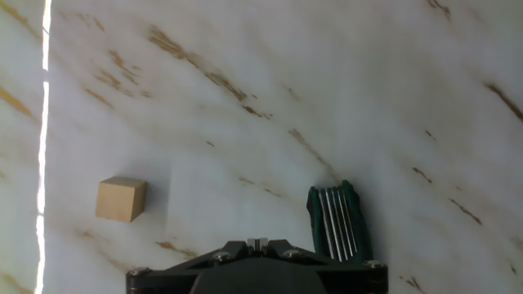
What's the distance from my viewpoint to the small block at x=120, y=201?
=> about 30.5 centimetres
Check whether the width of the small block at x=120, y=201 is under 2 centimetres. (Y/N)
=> N
